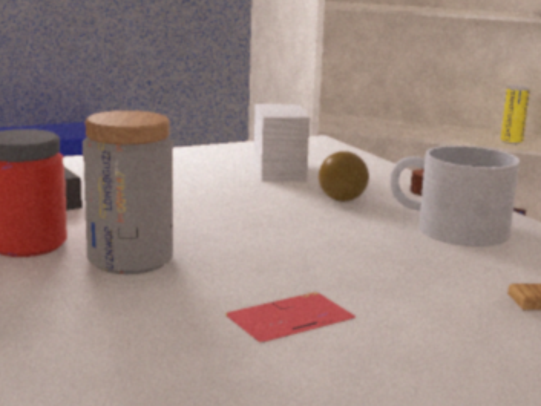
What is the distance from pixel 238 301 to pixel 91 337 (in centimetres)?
12.1

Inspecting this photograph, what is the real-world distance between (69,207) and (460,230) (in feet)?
1.303

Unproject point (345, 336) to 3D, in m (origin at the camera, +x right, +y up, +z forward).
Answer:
(0.054, -0.096, 0.573)

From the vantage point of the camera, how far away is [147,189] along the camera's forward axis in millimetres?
648

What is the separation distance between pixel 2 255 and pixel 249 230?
0.755 ft

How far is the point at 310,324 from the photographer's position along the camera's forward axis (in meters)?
0.589

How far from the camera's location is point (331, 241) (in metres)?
0.763

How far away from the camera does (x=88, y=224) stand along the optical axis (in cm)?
66.9

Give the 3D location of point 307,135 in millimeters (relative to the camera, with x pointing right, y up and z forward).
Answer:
(44, 80, 944)

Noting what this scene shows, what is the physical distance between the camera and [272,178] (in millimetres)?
955

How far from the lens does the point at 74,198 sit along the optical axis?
32.59 inches

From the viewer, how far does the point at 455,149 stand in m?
0.821

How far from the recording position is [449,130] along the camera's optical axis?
1.982 m

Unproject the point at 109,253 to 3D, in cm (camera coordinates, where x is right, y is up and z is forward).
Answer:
(-13.3, -4.2, 66.0)

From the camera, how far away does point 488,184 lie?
74.2cm
